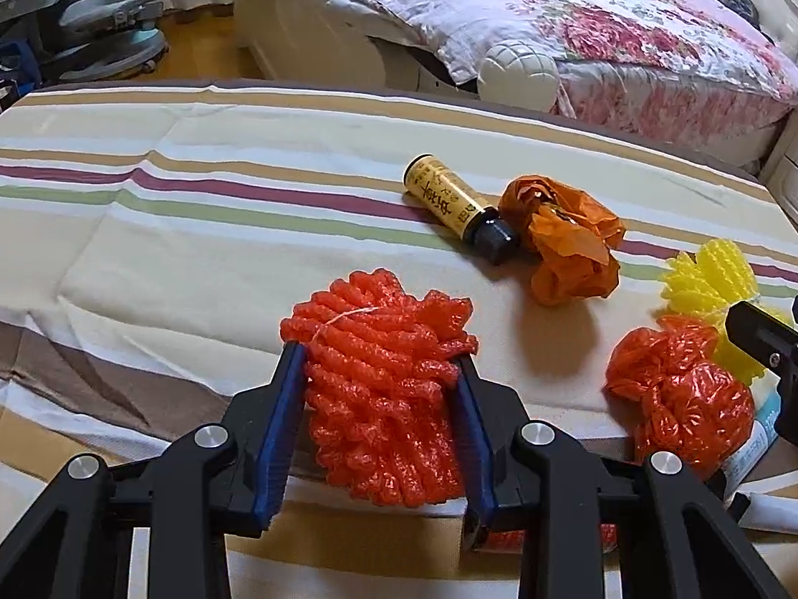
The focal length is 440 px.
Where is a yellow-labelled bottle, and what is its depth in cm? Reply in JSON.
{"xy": [449, 200], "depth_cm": 21.8}
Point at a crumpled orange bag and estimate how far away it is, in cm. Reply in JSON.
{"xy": [571, 250], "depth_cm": 15.8}
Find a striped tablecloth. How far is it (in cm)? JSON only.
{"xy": [116, 264], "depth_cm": 19.1}
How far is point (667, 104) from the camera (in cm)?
64.7
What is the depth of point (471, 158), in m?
0.28
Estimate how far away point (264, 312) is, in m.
0.18
